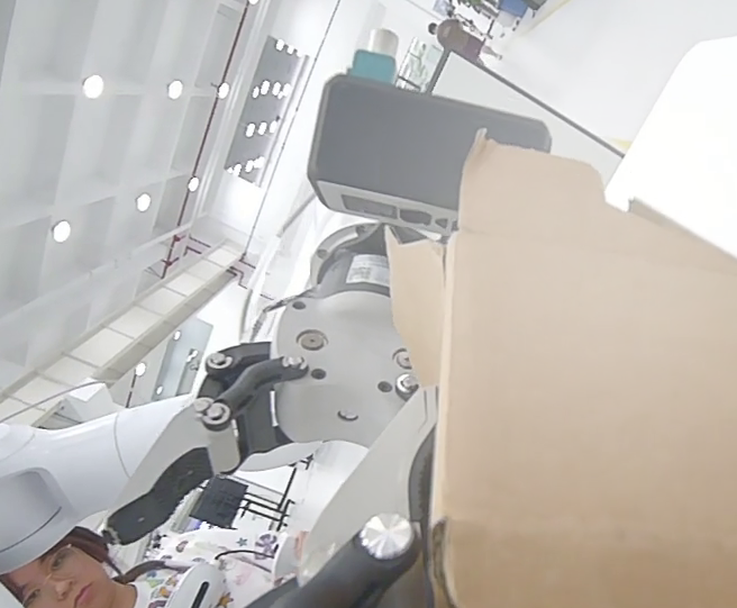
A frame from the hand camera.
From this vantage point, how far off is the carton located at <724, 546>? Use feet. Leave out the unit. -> 0.2
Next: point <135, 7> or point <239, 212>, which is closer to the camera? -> point <135, 7>
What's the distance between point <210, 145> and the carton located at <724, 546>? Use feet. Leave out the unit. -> 24.0
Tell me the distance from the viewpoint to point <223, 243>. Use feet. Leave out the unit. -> 22.6
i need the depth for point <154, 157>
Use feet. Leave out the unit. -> 21.4
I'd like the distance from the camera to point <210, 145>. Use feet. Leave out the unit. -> 22.6
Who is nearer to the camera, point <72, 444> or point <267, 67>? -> point <72, 444>
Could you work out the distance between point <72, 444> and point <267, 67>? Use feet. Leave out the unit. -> 21.9
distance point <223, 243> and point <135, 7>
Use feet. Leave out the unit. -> 8.0
